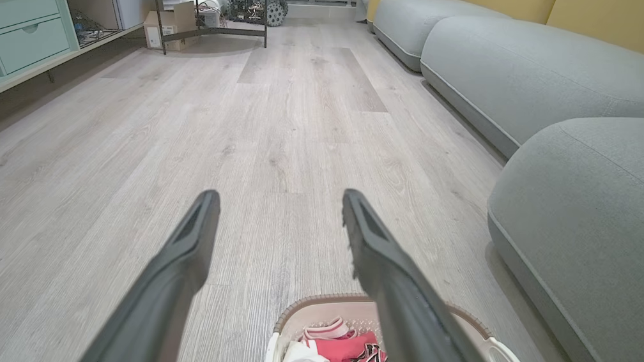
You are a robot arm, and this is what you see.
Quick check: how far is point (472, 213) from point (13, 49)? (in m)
1.643 meters
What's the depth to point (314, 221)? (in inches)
31.7 inches
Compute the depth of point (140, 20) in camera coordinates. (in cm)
185.7 centimeters
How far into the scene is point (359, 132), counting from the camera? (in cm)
123.4 centimeters
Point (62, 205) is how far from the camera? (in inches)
29.7 inches
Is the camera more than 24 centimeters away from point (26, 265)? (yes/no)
Yes
